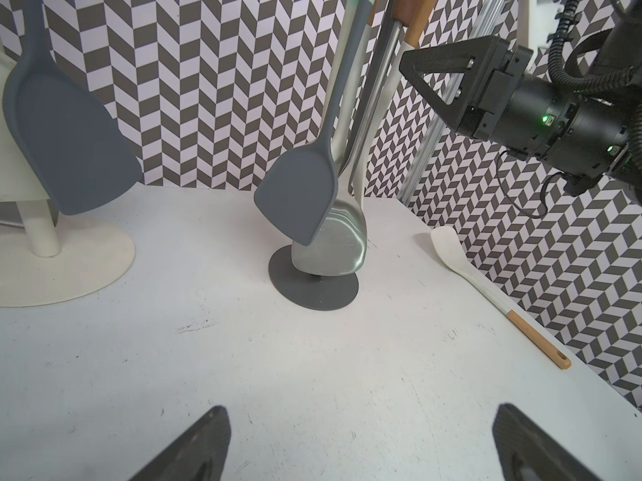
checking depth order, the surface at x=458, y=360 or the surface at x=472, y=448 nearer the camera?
The surface at x=472, y=448.
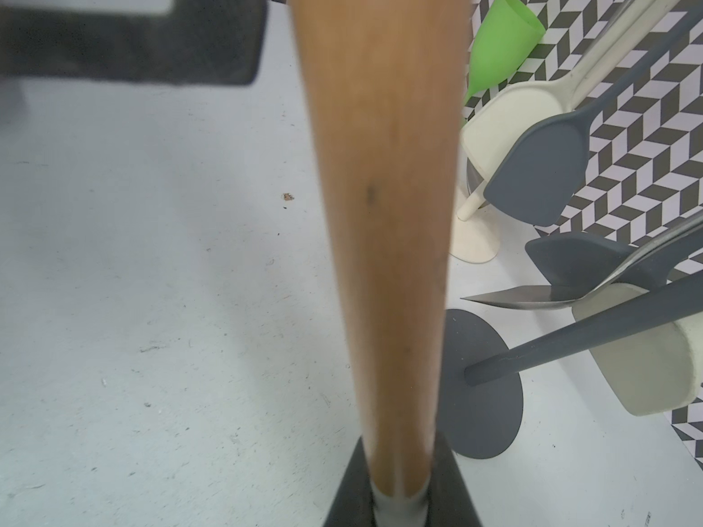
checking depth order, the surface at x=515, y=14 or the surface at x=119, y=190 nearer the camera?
The surface at x=119, y=190.
